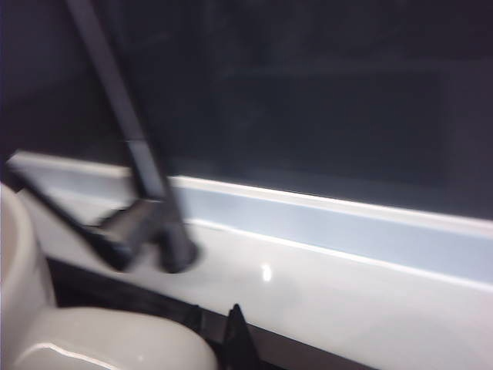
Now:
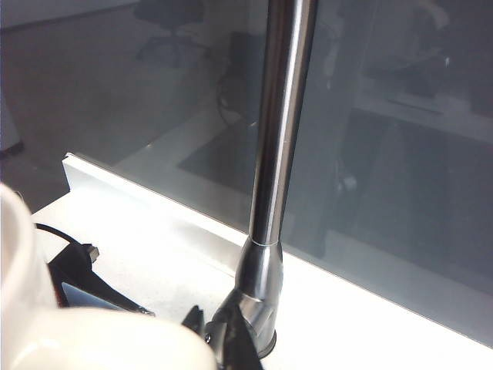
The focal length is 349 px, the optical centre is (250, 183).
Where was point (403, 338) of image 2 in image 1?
[303, 220]
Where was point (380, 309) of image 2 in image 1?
[277, 199]
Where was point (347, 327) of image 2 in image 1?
[262, 229]
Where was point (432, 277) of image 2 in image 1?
[309, 153]
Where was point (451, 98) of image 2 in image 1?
out of view
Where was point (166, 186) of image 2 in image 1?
[92, 151]
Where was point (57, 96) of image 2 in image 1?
out of view
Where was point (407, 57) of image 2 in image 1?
out of view
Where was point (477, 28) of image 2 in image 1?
out of view
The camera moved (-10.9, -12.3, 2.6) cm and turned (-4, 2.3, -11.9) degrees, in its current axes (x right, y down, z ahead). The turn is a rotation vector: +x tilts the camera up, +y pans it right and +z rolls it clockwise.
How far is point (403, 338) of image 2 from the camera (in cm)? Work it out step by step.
Match in image 1: (303, 220)
Lens distortion: small
Corrected for the turn = (303, 220) rotated by (4, -2.3, 11.9) degrees = (282, 204)
Disparity in y = 204 - 338 = -134 px
Pixels from centre = 204 - 183 = 21 px
Depth = (focal length * move down - pixels from centre * move ahead) / disparity = (349 * (-12.3) - 21 * 2.6) / (-134) = (-4292.7 - 54.6) / (-134) = -4347.3 / (-134) = 32.4 cm
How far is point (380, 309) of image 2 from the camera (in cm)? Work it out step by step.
Match in image 1: (277, 199)
Lens distortion: small
Corrected for the turn = (277, 199) rotated by (4, -2.3, 11.9) degrees = (262, 179)
Disparity in y = 179 - 309 = -130 px
Pixels from centre = 179 - 183 = -4 px
Depth = (focal length * move down - pixels from centre * move ahead) / disparity = (349 * (-12.3) - (-4) * 2.6) / (-130) = (-4292.7 - (-10.4)) / (-130) = -4282.3 / (-130) = 32.9 cm
